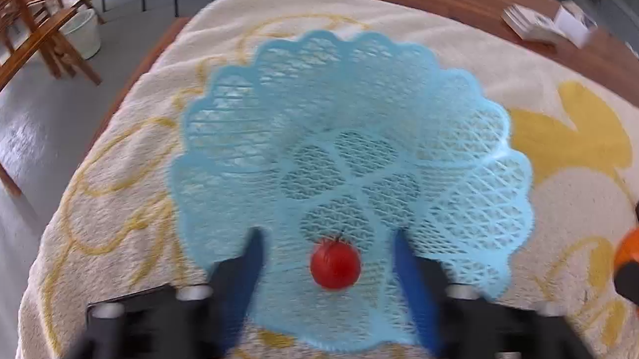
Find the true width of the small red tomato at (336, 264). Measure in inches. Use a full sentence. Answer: Width-wise, the small red tomato at (336, 264) comes in at 1.1 in.
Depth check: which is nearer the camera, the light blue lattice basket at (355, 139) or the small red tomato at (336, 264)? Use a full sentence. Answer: For the light blue lattice basket at (355, 139) versus the small red tomato at (336, 264), closer to the camera is the small red tomato.
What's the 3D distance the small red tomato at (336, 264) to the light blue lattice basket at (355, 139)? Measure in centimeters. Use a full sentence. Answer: The 3D distance between the small red tomato at (336, 264) and the light blue lattice basket at (355, 139) comes to 10.3 cm.
